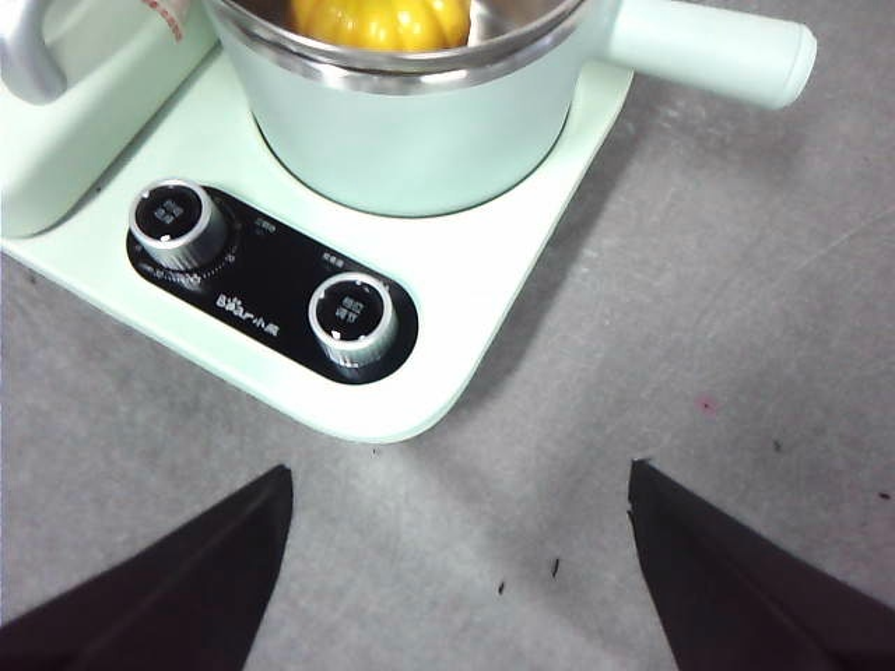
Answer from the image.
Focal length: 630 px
[request] Given the wrist camera frame, should the end effector be moved up or down to point directly at the glossy yellow pumpkin?
[reply] Up.
[request] From the jaws, how far left or right is the glossy yellow pumpkin?
[reply] 36 mm to the left.
[request] Project the fingertip-to-glossy yellow pumpkin vector onto the approach axis: how long is it?
[reply] 174 mm.
